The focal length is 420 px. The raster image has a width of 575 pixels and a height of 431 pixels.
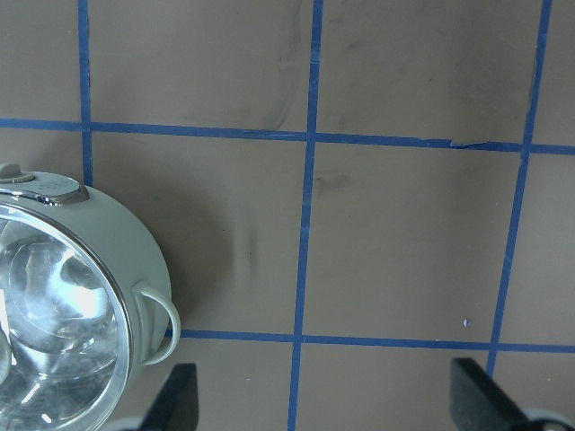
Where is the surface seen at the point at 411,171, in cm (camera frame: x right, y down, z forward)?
(13.0, -4.6, 45.8)

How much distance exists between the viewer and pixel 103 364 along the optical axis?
405 mm

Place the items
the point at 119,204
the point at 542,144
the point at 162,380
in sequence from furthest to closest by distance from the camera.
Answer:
the point at 162,380
the point at 542,144
the point at 119,204

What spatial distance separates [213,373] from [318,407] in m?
0.137

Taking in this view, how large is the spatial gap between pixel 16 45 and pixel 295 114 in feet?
0.981

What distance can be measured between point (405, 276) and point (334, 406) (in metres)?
0.188

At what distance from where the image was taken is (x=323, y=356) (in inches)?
19.76

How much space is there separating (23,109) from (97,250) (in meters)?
0.216

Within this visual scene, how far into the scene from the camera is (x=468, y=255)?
0.478 metres

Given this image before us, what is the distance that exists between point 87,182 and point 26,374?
20.1 cm

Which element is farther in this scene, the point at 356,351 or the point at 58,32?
the point at 356,351

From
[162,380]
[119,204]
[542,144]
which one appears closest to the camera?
[119,204]

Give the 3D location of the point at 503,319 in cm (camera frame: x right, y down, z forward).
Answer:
(25.1, 12.7, 49.4)

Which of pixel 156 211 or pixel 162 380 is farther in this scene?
pixel 162 380

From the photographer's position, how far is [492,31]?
0.430 m

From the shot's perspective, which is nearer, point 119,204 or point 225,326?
point 119,204

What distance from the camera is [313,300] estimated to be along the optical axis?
0.487 meters

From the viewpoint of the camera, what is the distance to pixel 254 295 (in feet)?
1.594

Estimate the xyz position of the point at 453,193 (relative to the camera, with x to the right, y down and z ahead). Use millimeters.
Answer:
(179, -21, 463)

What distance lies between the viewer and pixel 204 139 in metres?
0.450

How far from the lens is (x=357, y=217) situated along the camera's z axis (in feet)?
1.536

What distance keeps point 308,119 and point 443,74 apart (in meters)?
0.150

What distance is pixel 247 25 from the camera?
427mm
